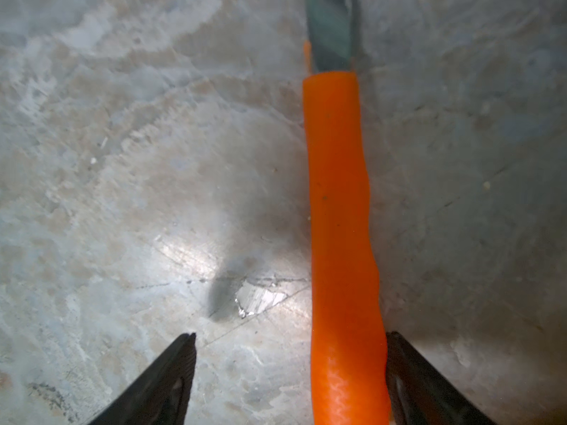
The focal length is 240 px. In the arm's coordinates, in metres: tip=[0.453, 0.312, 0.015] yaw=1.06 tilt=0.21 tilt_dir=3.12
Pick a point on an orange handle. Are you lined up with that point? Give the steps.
Orange handle: at (349, 394)
Where the gripper would land: (287, 330)
Error right in the image ≈ 0.022 m
Error up in the image ≈ -0.001 m
Image right, in the arm's axes = (cos(yaw), sin(yaw)) = (cos(1.06), sin(1.06)) = (0.489, 0.872)
Image up, in the arm's axes = (-sin(yaw), cos(yaw)) = (-0.872, 0.489)
Move = error right * image right + error up * image up = 0.022 * (0.489, 0.872) + (-0.001) * (-0.872, 0.489) = (0.012, 0.019) m
Target = tip + move = (0.453, 0.312) + (0.012, 0.019) = (0.465, 0.331) m
Distance to move = sqrt(0.012^2 + 0.019^2) = 0.022 m
Lined up (within 0.02 m)? 0.022 >= 0.02, so no
